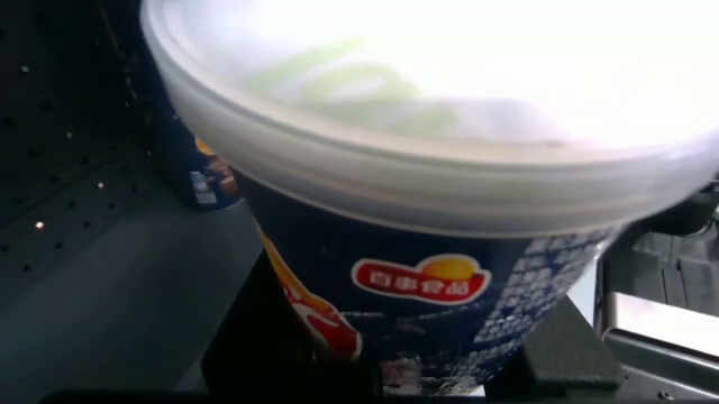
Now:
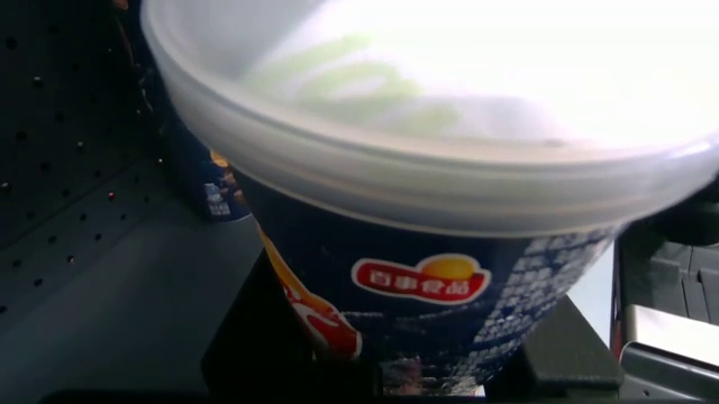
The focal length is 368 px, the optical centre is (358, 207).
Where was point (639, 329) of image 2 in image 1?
[620, 315]
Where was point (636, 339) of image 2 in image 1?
[617, 325]
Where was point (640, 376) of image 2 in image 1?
[621, 361]
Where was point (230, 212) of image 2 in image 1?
[217, 201]
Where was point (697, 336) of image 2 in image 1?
[674, 321]
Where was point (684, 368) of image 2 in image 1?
[662, 353]
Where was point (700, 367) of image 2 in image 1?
[677, 351]
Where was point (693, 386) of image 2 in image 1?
[670, 370]
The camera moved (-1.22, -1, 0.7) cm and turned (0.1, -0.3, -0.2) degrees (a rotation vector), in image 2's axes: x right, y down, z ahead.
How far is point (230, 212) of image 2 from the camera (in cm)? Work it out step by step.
Match in image 1: (217, 201)
Lens distortion: small
Corrected for the turn = (217, 201) rotated by (-0.1, 0.3, 0.2) degrees = (219, 201)
Shift in x = 219 - 230 = -11 px
Pixels from centre = 219 - 358 = -139 px
Depth = (focal length · move right - pixels from centre · move ahead) / shift = (368 · (-1.22) - (-139) · 0.7) / (-11) = (-448.96 - (-97.3)) / (-11) = -351.66 / (-11) = 32.0 cm
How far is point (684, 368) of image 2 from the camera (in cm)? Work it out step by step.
Match in image 1: (662, 353)
Lens distortion: small
Corrected for the turn = (662, 353) rotated by (-0.1, 0.3, 0.2) degrees = (665, 355)
Shift in x = 665 - 684 = -19 px
Pixels from centre = 665 - 358 = 307 px
Depth = (focal length · move right - pixels from centre · move ahead) / shift = (368 · (-1.22) - 307 · 0.7) / (-19) = (-448.96 - 214.9) / (-19) = -663.86 / (-19) = 34.9 cm
